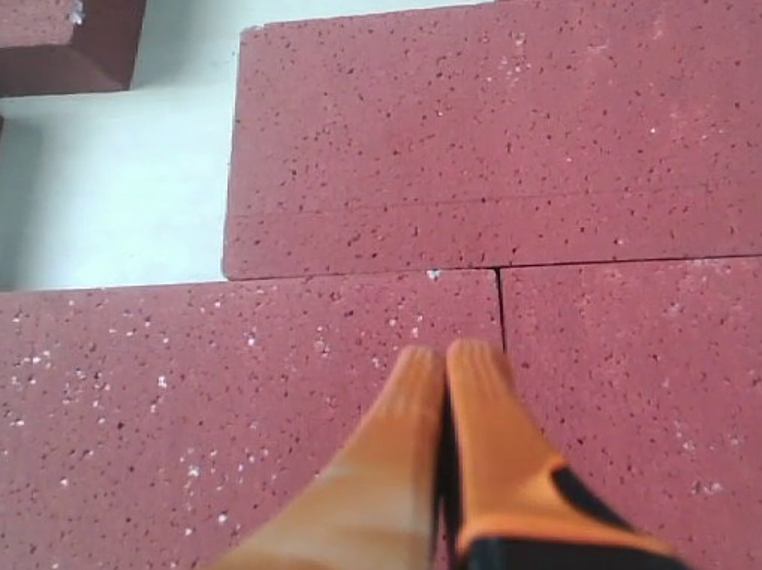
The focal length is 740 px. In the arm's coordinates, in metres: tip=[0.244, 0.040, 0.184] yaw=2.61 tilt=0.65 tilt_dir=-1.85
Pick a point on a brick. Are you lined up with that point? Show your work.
Brick: at (740, 400)
Going straight down, the gripper lands at: (520, 405)
Gap right in the picture ≈ 0.076 m
Gap up in the picture ≈ 0.003 m
Picture right, in the arm's axes = (cos(yaw), sin(yaw)) = (cos(2.61), sin(2.61)) = (-0.862, 0.507)
Picture up, in the arm's axes = (-sin(yaw), cos(yaw)) = (-0.507, -0.862)
Move = gap right × picture right + gap up × picture up = 0.076 × (-0.862, 0.507) + 0.003 × (-0.507, -0.862) = (-0.067, 0.036) m
Target = tip + move = (0.244, 0.040) + (-0.067, 0.036) = (0.177, 0.076) m
Length of the move = √((-0.067)² + 0.036²) = 0.076 m
Lined up (within 0.02 m)? 0.076 ≥ 0.02, so no
